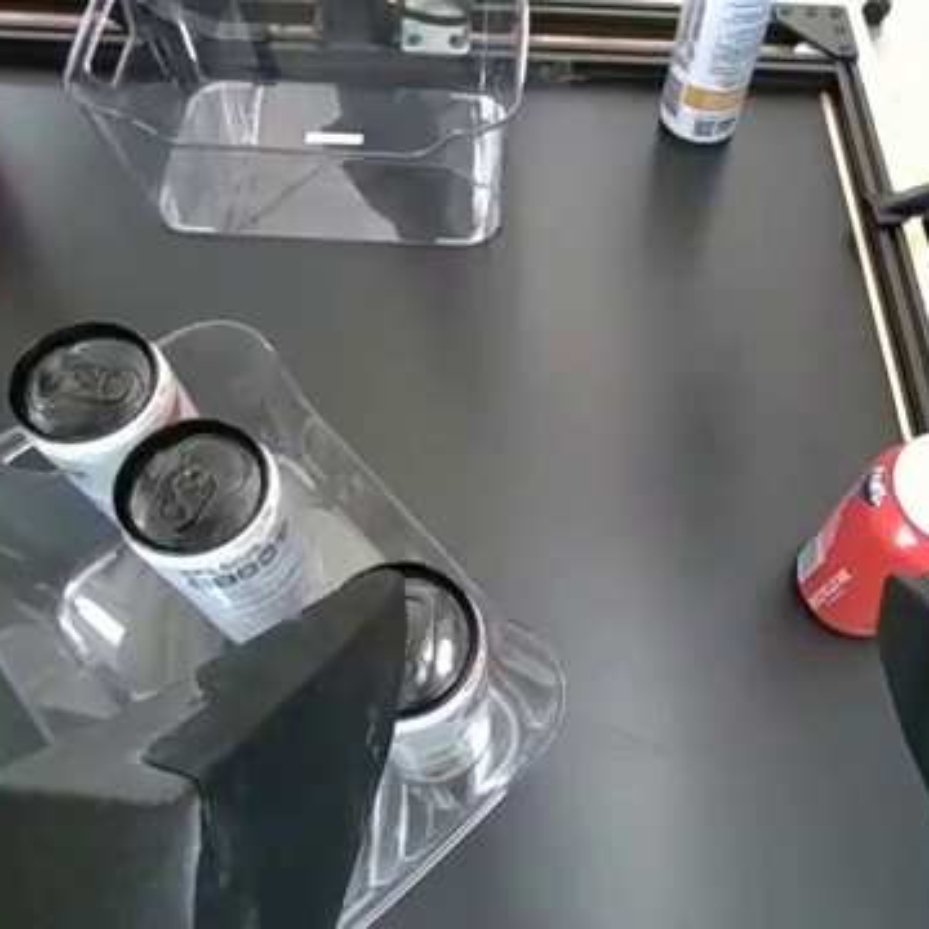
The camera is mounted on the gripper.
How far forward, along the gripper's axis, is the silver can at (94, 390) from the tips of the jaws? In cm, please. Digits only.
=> 20.6
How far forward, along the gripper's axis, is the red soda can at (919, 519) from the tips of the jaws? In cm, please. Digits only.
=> 22.5
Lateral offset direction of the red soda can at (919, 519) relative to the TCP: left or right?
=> right
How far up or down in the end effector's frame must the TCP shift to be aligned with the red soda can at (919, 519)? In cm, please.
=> down: 8.8
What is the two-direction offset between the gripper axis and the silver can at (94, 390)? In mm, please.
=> left: 187; down: 27
